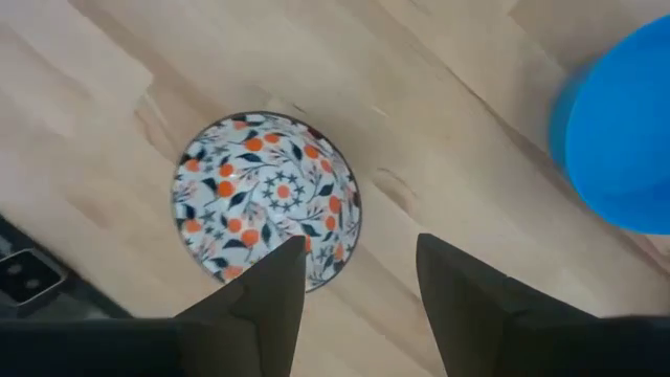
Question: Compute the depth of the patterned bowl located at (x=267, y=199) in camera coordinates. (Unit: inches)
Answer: 9.9 inches

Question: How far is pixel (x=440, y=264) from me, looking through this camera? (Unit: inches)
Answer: 3.4 inches

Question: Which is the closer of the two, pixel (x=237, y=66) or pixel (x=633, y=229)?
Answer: Pixel (x=633, y=229)

